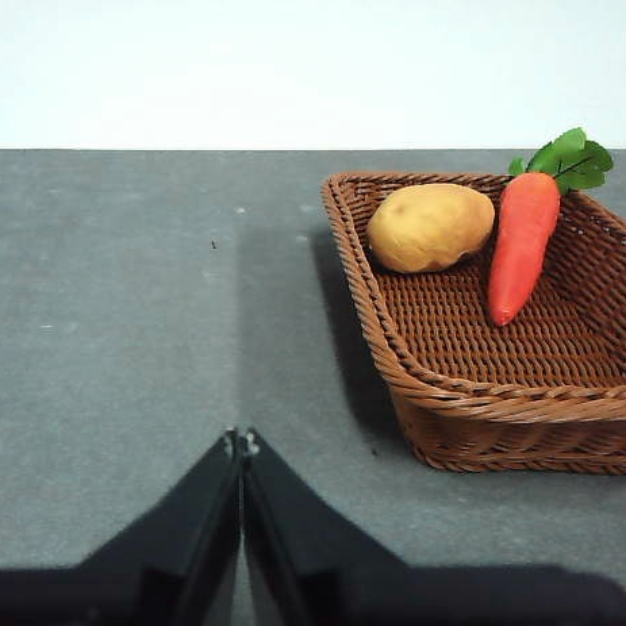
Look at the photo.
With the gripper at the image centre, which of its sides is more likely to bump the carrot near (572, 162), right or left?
right
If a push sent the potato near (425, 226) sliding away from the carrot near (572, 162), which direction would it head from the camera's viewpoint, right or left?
left
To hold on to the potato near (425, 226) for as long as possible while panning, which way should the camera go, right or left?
right
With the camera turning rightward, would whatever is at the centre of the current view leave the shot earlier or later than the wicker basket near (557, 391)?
earlier
